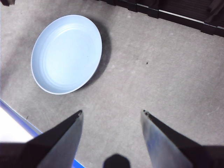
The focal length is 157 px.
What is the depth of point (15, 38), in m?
0.487
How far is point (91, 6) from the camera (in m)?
0.415
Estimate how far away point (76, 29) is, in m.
0.409
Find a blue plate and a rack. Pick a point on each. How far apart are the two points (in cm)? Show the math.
Blue plate: at (67, 54), depth ≈ 40.6 cm
Rack: at (182, 14), depth ≈ 31.5 cm
Gap across the image ≈ 26.4 cm
Depth gap = 40.6 - 31.5 = 9.1 cm
Straight-line distance = sqrt(gap across the image^2 + depth gap^2) = sqrt(26.4^2 + 9.1^2) = 27.9 cm
